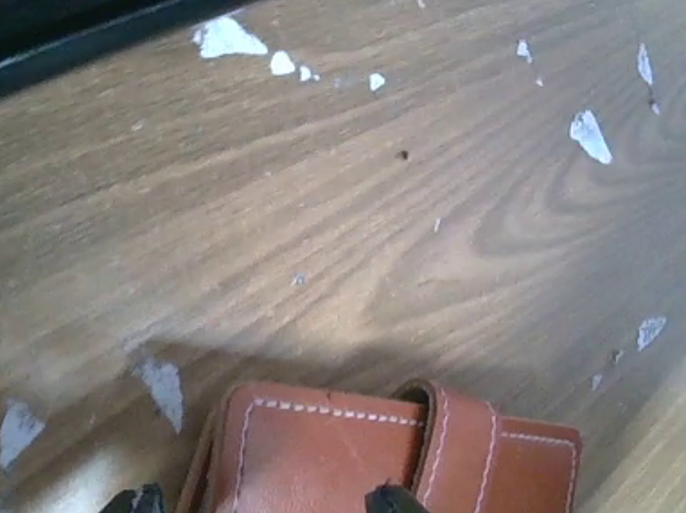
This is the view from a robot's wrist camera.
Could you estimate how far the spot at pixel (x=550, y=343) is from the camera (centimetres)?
19.1 centimetres
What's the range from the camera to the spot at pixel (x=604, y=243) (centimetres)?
20.5 centimetres
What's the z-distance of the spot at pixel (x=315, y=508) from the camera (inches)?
4.6 inches
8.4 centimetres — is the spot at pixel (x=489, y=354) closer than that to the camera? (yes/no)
no
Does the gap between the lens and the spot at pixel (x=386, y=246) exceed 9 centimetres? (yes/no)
yes
